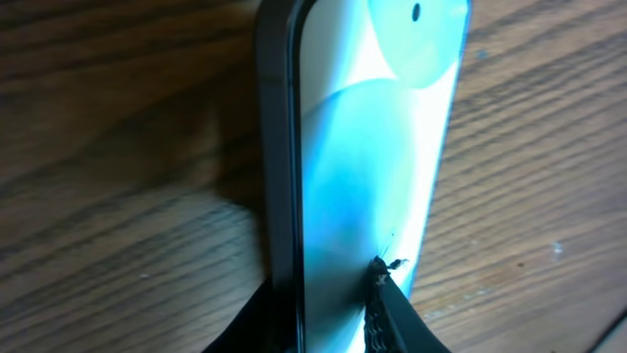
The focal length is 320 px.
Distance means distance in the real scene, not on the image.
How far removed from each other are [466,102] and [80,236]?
0.132m

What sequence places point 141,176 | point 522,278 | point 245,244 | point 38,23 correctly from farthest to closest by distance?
point 522,278 → point 245,244 → point 141,176 → point 38,23

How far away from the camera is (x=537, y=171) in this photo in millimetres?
139

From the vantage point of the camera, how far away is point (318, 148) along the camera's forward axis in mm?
69

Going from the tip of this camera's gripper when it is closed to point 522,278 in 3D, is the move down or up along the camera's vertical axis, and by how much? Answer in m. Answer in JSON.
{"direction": "down", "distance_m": 0.025}

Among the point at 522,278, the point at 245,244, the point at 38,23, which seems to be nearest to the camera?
the point at 38,23

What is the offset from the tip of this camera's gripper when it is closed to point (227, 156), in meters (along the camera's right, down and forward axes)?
(-0.025, -0.040, 0.000)

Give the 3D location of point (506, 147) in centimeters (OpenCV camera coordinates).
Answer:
(7.7, -1.2, 12.7)

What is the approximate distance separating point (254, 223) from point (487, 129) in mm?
93

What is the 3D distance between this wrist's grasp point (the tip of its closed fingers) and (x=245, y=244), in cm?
3.1

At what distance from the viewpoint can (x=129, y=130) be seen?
0.276ft

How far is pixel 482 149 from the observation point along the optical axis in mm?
124

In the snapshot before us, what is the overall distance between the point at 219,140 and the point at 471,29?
0.084 metres

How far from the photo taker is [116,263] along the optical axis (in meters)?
0.102

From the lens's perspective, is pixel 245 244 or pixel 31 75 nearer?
pixel 31 75

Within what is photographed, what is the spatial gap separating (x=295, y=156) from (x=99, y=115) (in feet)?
0.174

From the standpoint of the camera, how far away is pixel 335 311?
8.5cm

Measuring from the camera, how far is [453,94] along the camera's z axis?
0.107 metres

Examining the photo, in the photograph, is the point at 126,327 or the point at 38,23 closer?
the point at 38,23

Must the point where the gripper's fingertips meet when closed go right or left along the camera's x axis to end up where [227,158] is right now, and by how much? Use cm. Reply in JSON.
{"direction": "left", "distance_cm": 2.5}

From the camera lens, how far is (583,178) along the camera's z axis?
0.152m

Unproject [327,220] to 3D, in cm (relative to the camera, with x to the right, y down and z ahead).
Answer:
(0.3, 1.0, 7.6)

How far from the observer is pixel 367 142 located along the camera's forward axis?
0.248ft

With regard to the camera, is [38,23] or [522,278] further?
[522,278]

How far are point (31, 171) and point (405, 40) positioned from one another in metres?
0.100

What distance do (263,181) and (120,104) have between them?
0.045 meters

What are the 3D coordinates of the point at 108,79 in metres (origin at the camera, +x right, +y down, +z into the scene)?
(-0.050, -0.024, 0.077)
